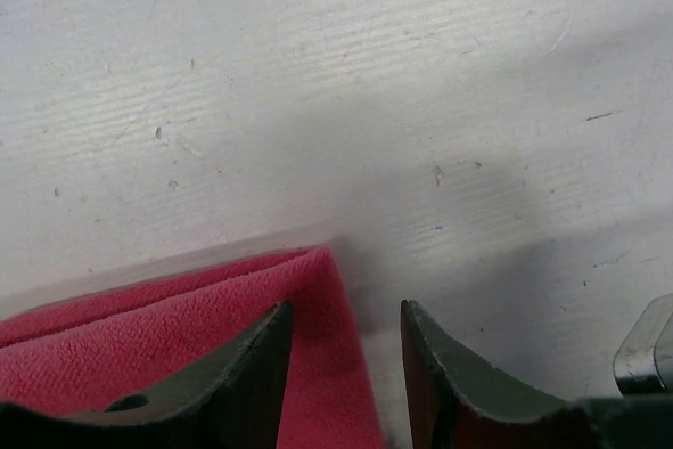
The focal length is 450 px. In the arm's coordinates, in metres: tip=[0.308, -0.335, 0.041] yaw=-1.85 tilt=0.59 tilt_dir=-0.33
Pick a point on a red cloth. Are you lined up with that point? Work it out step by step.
Red cloth: pixel (80, 354)
Where the gripper would land: (347, 286)
Offset right in the picture ≈ -0.094 m
Offset up in the picture ≈ -0.020 m
Picture right, in the arm's axes = (cos(yaw), sin(yaw)) = (cos(-1.85), sin(-1.85)) = (-0.276, -0.961)
Picture up, in the arm's axes = (-sin(yaw), cos(yaw)) = (0.961, -0.276)
Move = offset right * picture right + offset up * picture up = -0.094 * (-0.276, -0.961) + (-0.020) * (0.961, -0.276) = (0.007, 0.096) m
Goal = tip + move = (0.308, -0.335) + (0.007, 0.096) = (0.315, -0.239) m
Length of the move = sqrt(0.007^2 + 0.096^2) = 0.096 m
Lined up (within 0.02 m)? 0.096 >= 0.02, so no
